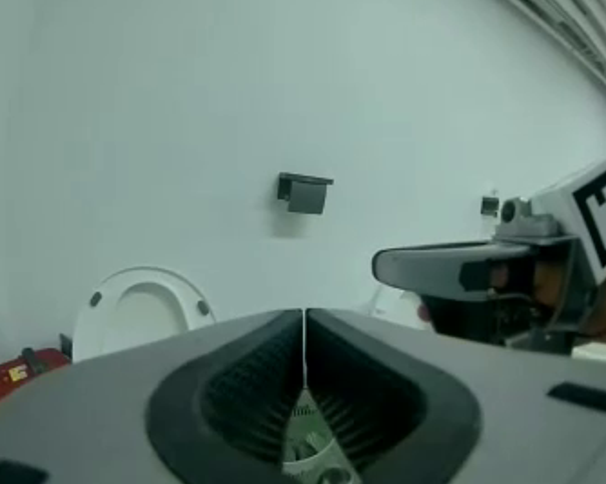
**Question:** How much more distant than the surface at (44, 185) is the surface at (356, 11)? Answer in meters. Digits only.
**Answer:** 0.165

**Question:** How much more distant than the surface at (184, 247) is the surface at (425, 87)? Answer in meters. Digits only.
**Answer:** 0.148

**Question:** How much more distant than the surface at (269, 96) is the surface at (245, 294)? Answer in meters. Digits only.
**Answer:** 0.162

